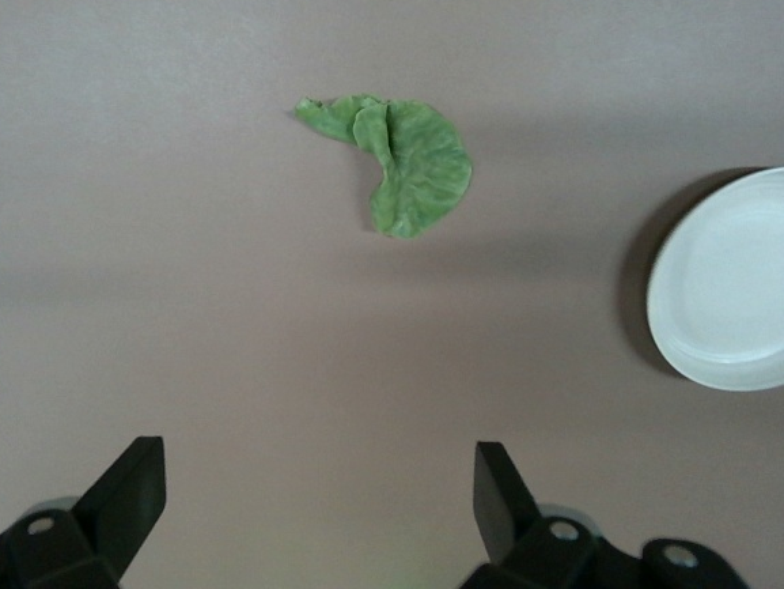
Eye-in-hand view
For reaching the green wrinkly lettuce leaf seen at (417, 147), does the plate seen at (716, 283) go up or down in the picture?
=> Up.
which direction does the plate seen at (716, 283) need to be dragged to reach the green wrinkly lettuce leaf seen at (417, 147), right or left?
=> Left.
